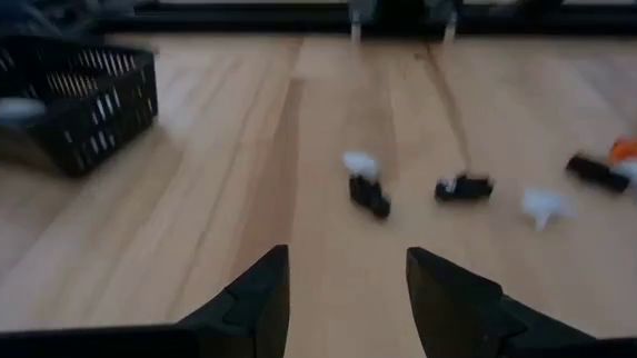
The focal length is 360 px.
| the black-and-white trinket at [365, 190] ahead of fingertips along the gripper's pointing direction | 11.1 cm |
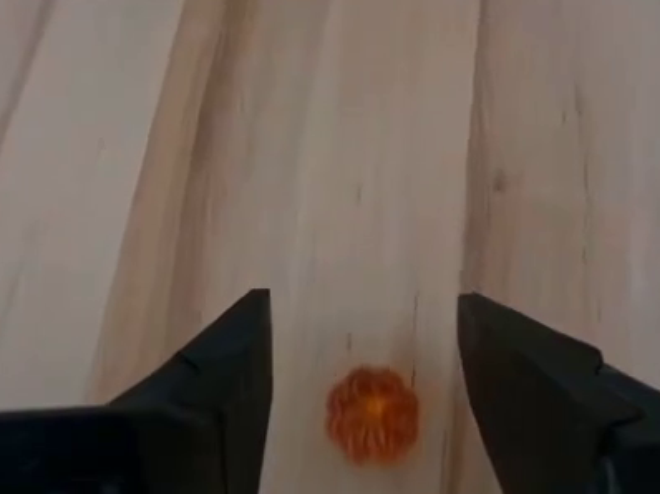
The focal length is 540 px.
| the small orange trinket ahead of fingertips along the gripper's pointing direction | 1.3 cm |
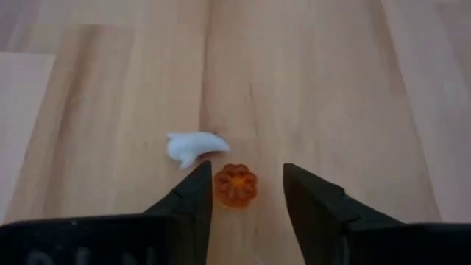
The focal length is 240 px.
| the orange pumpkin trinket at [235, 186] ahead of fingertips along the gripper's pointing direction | 1.3 cm |
